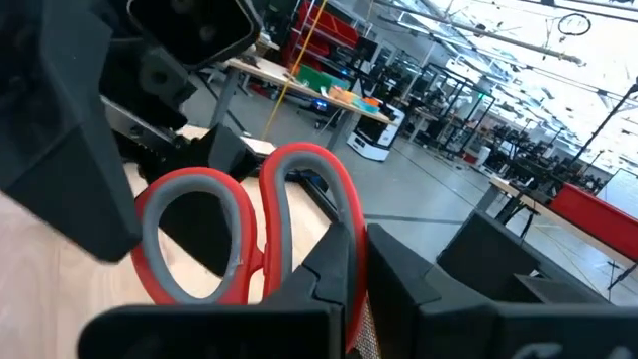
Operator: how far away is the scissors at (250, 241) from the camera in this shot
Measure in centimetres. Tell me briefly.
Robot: The scissors at (250, 241) is at a depth of 10 cm.
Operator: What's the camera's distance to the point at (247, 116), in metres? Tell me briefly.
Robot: From the lens, the point at (247, 116) is about 3.48 m away.
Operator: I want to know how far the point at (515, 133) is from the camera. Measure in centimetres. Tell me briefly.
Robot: The point at (515, 133) lies at roughly 478 cm from the camera.
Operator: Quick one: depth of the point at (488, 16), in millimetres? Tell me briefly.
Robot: The camera is separated from the point at (488, 16) by 4699 mm.
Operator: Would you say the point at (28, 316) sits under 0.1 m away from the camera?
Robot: No
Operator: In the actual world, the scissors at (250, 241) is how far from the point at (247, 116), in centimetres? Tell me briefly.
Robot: Straight-line distance, the scissors at (250, 241) to the point at (247, 116): 353 cm.
